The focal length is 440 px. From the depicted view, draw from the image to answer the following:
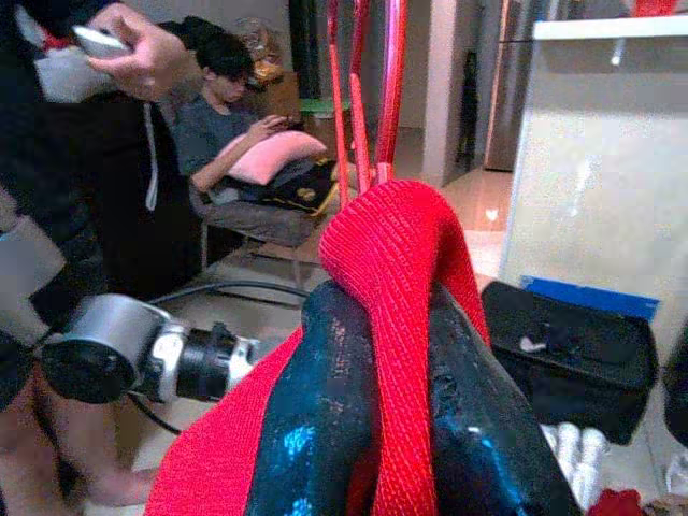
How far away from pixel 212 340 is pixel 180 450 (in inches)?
11.14

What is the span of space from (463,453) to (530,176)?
1310mm

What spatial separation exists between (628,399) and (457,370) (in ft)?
3.926

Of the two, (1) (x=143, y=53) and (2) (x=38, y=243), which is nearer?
(2) (x=38, y=243)

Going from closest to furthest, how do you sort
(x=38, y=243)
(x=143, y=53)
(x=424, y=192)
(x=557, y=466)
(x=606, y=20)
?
(x=557, y=466) → (x=424, y=192) → (x=38, y=243) → (x=143, y=53) → (x=606, y=20)

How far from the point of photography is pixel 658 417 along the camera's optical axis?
111.8 centimetres

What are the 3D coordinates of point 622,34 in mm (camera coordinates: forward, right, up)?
(957, 622, 486)

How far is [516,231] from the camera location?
131.0cm

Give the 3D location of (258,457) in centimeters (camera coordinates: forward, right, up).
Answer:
(5.5, -1.1, -2.6)

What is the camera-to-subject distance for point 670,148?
3.591ft

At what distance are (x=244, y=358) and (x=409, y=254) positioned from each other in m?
0.334

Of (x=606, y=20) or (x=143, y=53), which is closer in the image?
(x=143, y=53)

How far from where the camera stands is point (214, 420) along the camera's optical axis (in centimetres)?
10.7

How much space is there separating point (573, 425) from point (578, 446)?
0.196ft

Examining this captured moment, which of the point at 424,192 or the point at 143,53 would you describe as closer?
the point at 424,192

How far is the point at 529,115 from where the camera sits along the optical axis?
116.6cm

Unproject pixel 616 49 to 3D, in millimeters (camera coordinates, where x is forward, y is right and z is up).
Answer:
(1048, 666, 496)

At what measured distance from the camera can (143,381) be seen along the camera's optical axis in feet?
1.165

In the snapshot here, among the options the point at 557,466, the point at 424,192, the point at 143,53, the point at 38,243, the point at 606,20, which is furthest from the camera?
the point at 606,20

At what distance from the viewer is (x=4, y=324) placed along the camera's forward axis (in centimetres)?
31.1

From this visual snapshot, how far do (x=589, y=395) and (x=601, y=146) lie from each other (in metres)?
0.643

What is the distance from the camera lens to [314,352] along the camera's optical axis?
6.3cm

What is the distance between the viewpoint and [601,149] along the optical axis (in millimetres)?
1148
